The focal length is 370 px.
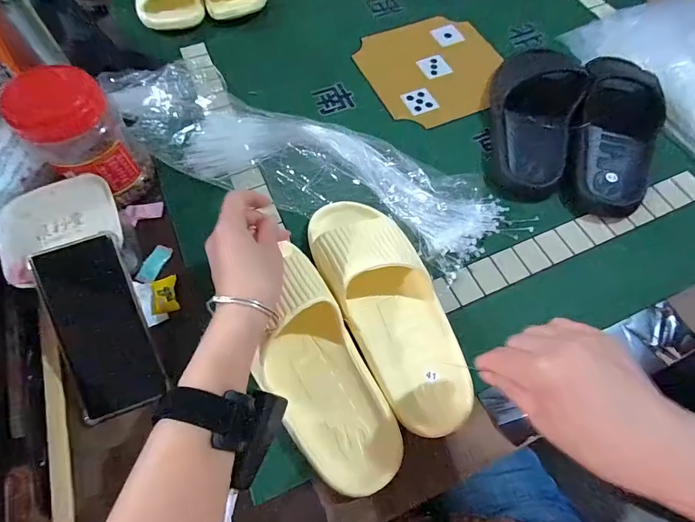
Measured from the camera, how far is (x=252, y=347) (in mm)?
274

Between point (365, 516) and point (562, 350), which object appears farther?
point (365, 516)

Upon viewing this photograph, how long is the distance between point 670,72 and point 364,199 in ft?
1.50

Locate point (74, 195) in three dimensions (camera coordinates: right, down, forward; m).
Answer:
(-0.287, -0.069, 0.390)

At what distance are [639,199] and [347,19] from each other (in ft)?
1.66

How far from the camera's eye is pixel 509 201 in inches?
18.02

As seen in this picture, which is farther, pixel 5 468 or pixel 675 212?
pixel 675 212

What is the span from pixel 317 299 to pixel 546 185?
326mm

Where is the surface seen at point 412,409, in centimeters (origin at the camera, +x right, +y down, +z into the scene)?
(5.9, 13.6, 33.9)

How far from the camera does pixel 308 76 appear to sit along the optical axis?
1.853 feet

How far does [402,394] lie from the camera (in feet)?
1.14

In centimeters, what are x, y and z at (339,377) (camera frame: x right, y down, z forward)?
(-0.8, 11.2, 35.4)

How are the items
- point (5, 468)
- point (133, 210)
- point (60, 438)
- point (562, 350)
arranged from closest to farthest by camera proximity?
point (562, 350)
point (5, 468)
point (60, 438)
point (133, 210)

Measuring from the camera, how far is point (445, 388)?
1.140ft

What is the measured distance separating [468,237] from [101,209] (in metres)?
0.39

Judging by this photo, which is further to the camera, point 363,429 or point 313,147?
point 313,147

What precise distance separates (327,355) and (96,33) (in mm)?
589

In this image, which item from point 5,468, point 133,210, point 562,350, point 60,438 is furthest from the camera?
point 133,210

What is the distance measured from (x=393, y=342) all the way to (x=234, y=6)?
1.960 ft

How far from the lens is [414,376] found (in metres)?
0.36

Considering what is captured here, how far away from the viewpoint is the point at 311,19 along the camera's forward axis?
615 mm

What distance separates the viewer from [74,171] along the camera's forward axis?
40.3 cm

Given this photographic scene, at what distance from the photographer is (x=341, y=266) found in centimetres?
35.1
